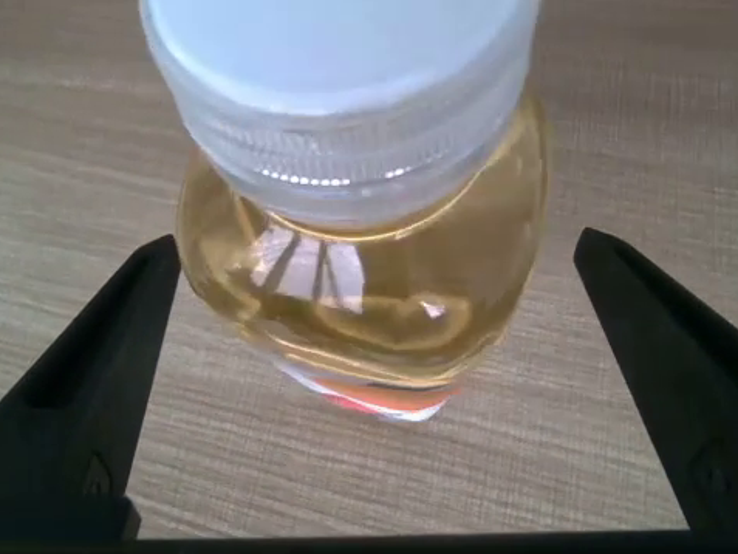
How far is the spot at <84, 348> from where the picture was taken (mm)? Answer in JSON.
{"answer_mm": 81}
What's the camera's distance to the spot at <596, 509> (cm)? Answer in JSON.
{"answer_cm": 17.7}
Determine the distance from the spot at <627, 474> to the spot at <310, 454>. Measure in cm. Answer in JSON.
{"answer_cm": 11.1}
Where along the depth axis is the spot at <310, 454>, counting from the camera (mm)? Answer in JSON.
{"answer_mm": 189}
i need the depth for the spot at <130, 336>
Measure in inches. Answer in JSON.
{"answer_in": 3.5}
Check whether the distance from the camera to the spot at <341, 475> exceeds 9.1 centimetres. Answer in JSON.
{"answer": true}
